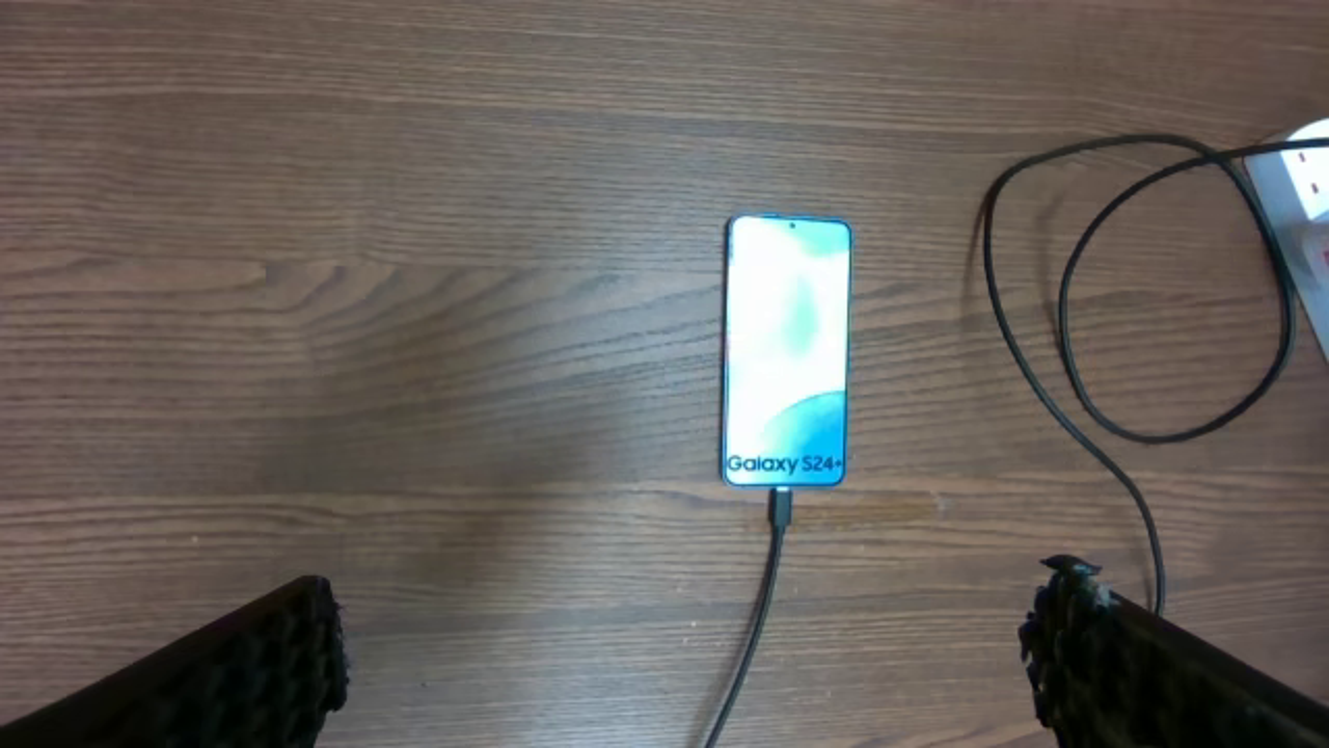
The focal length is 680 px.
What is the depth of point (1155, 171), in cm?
44.7
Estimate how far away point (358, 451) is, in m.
0.363
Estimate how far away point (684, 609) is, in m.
0.396
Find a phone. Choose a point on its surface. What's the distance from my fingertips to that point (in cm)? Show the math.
Where the fingertips would meet: at (659, 614), depth ≈ 9.5 cm
Phone: at (792, 250), depth ≈ 39.5 cm
Forward = object depth - fingertip depth = 39.5 - 9.5 = 30.0 cm
Right of the fingertips ≈ 7.4 cm
Down from the fingertips ≈ -10.7 cm
Total distance = √(forward² + right² + down²) = √(30.0² + 7.4² + (-10.7)²) = 32.7 cm
